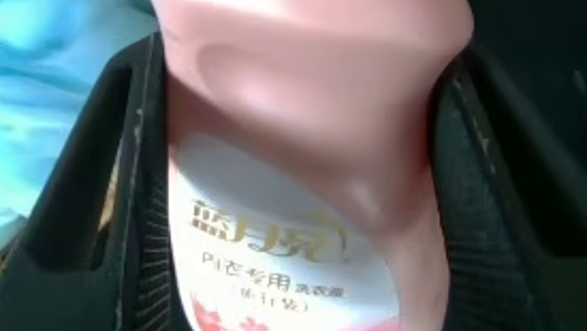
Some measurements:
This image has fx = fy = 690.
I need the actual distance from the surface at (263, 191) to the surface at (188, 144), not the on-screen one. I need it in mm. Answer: 14
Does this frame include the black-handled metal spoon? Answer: no
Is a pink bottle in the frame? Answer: yes
